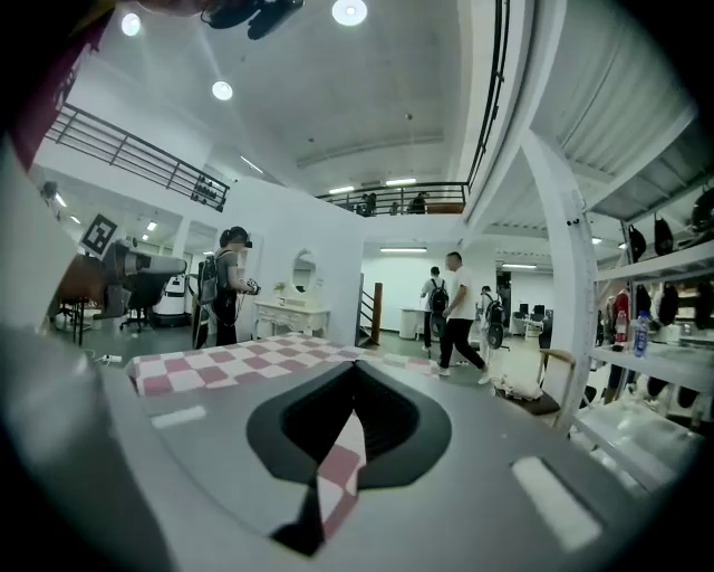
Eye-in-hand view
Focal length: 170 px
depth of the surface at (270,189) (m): 2.9
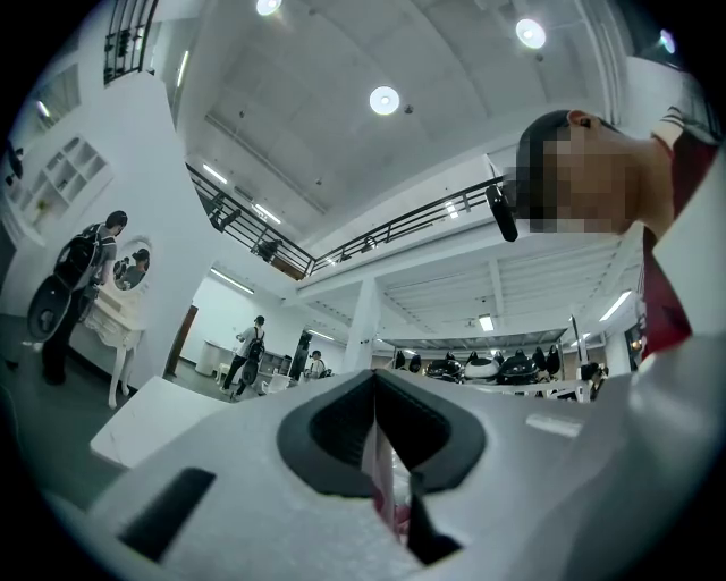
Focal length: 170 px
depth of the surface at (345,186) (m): 4.9
